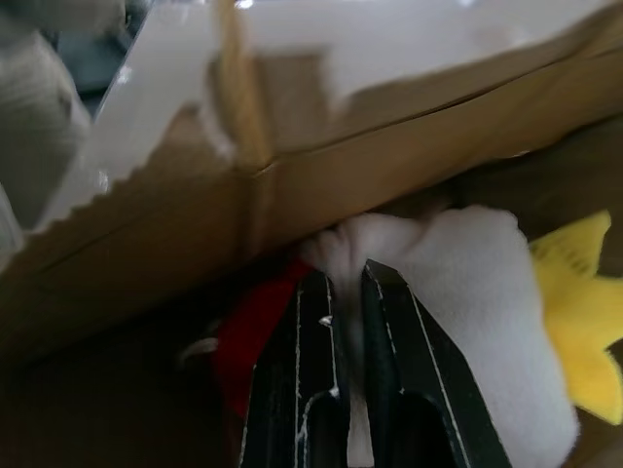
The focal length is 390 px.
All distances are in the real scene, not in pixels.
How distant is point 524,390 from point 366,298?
0.045 meters

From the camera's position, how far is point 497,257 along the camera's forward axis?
10.7cm

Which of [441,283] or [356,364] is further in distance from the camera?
[441,283]

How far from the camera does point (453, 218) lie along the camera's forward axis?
0.101 metres

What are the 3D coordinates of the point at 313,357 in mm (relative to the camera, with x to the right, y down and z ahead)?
(1, 20, 63)

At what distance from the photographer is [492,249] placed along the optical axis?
105 millimetres

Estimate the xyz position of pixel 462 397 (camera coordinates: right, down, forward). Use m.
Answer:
(0.026, 0.027, 0.063)

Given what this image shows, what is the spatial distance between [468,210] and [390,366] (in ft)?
0.199

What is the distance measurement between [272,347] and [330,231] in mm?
58

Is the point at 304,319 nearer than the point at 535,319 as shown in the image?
Yes

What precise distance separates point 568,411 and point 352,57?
0.102 m

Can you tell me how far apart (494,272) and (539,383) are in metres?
0.029

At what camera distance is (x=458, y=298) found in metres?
0.101

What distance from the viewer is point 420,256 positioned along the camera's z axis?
9.8 centimetres

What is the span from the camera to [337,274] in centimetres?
9.7

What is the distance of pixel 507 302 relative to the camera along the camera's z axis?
0.100m

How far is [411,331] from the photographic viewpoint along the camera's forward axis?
7.0 centimetres

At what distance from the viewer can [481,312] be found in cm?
9.9

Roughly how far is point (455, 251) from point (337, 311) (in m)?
0.041

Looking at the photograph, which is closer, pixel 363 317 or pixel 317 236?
pixel 363 317

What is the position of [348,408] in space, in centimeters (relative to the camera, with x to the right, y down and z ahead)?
(0.7, 2.8, 6.1)
